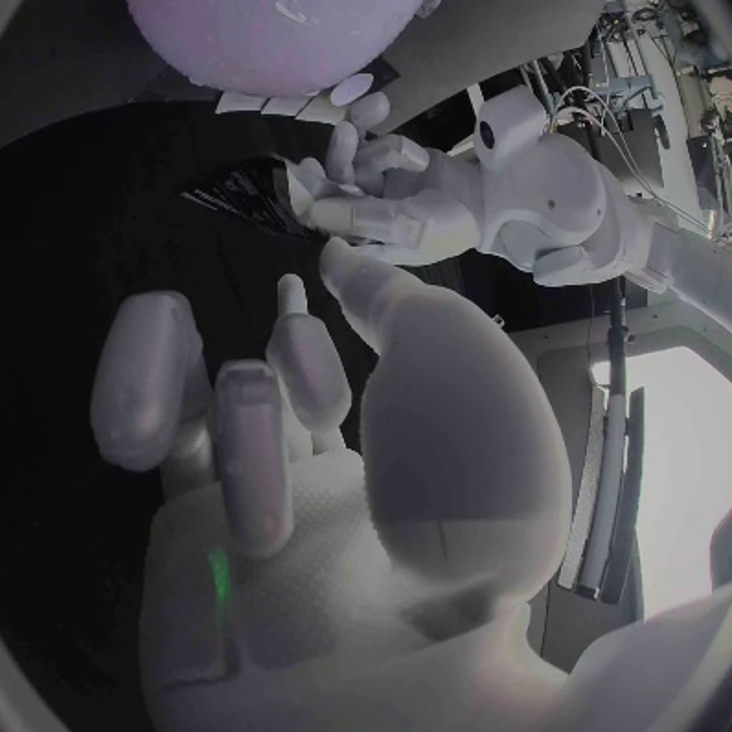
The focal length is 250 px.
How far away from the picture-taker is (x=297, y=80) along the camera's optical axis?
0.084m

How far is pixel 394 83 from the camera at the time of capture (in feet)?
1.137

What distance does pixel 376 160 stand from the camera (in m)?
0.168

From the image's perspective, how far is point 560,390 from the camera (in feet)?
6.098

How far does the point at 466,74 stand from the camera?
36.3 centimetres

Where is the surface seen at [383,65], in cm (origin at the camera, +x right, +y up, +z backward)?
(3.4, 38.4, -27.7)

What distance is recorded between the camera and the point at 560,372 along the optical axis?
2.006m

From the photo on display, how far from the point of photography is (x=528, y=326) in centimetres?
275.4

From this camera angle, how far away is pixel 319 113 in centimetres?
34.2

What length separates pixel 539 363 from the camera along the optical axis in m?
2.249
